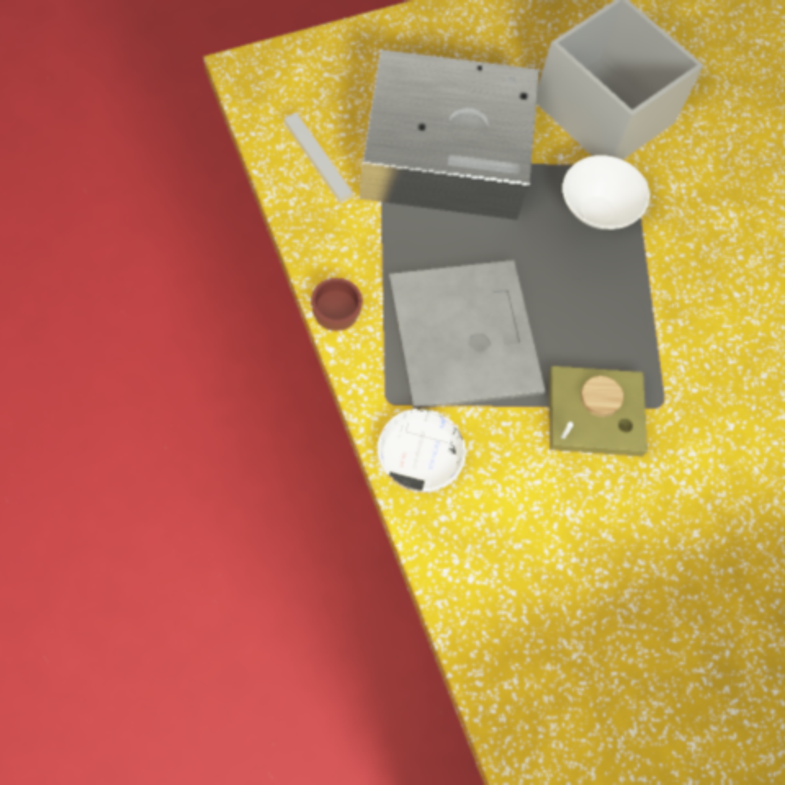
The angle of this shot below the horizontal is 66 deg.
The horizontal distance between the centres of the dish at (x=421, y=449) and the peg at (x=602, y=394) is 0.200 m.
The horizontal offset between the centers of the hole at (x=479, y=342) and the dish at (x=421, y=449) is 0.146 m.
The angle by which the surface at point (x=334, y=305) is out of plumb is 90 deg.
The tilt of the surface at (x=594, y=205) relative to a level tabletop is 1 deg.
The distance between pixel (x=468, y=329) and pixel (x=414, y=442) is 0.144 m.
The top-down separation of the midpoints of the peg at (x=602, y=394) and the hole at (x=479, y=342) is 0.140 m.
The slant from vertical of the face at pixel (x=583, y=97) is 0 deg.
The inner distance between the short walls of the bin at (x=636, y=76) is 0.119 m.
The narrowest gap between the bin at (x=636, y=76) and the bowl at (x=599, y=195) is 0.013 m.
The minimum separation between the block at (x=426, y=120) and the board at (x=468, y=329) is 0.059 m.
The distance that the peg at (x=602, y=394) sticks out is 0.009 m.
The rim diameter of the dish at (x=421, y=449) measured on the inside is 0.086 m.
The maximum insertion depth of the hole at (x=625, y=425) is 0.015 m.
